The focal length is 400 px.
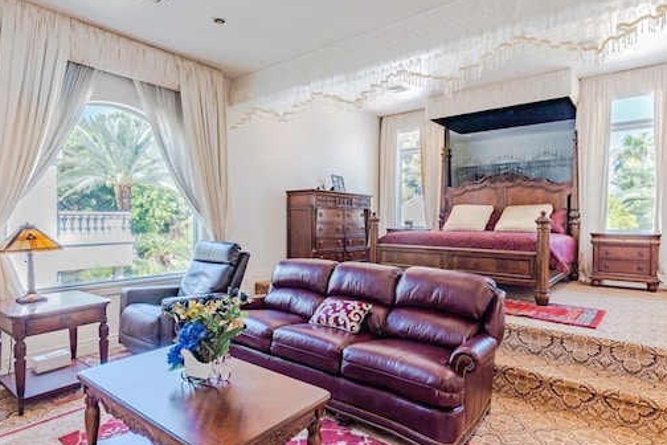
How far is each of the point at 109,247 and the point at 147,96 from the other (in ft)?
5.31

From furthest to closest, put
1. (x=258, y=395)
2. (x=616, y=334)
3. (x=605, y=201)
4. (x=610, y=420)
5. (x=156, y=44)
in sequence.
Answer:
(x=605, y=201) → (x=156, y=44) → (x=616, y=334) → (x=610, y=420) → (x=258, y=395)

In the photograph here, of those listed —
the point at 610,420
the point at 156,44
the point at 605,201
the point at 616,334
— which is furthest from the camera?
the point at 605,201

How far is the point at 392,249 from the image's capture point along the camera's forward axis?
507 centimetres

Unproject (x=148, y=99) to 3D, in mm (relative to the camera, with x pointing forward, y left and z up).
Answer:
(4215, 1958, 1302)

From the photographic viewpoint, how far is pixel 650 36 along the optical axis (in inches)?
168

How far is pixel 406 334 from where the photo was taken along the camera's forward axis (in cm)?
276

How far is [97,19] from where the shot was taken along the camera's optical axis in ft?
11.4

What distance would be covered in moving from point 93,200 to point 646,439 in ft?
15.7

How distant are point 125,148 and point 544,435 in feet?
14.5

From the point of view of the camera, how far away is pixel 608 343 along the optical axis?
2972mm

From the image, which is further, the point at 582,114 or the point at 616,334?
the point at 582,114

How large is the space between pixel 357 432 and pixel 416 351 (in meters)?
0.63

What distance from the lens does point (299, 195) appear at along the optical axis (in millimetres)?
5748

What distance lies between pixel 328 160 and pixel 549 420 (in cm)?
492

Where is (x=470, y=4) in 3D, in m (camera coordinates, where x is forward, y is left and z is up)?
(3.06, -1.06, 1.68)

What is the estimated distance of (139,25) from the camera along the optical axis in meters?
3.58

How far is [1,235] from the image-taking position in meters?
3.32

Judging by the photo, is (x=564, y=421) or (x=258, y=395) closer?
(x=258, y=395)

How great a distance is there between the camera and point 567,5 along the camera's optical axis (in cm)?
267

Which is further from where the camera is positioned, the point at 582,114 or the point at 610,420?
the point at 582,114

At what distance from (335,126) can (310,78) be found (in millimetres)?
2688

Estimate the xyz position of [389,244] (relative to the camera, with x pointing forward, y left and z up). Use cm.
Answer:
(510, -72, -27)
